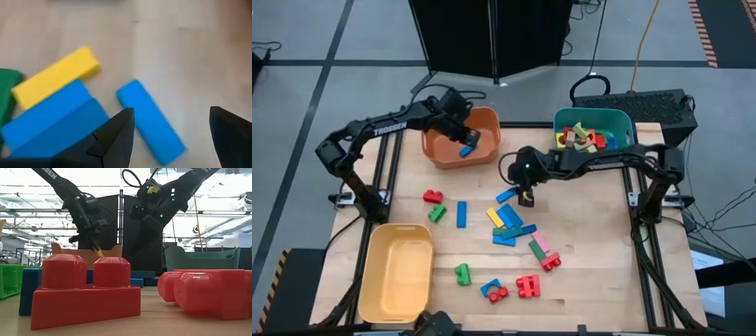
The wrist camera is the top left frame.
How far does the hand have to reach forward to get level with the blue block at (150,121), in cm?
5.4 centimetres
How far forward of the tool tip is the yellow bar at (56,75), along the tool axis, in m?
0.075 metres
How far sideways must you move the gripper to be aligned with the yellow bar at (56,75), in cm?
9.6 centimetres to the left
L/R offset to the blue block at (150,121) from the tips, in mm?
12 millimetres to the left
